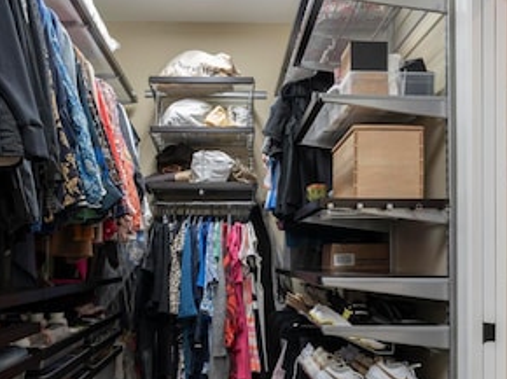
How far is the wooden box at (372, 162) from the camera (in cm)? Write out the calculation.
Opposite edges: (332, 162), (425, 162)
Physical span ≈ 30.2 cm
Apparent span = 425 − 332 = 93 px
Focal length ≈ 450 px
Distance from the camera = focal length × physical span ÷ apparent span = 450 × 30.2 ÷ 93 = 146.1 cm
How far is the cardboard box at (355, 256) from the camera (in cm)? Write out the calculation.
Opposite edges: (322, 258), (390, 258)
Physical span ≈ 28.6 cm
Apparent span = 390 − 322 = 68 px
Distance from the camera = focal length × physical span ÷ apparent span = 450 × 28.6 ÷ 68 = 189.3 cm
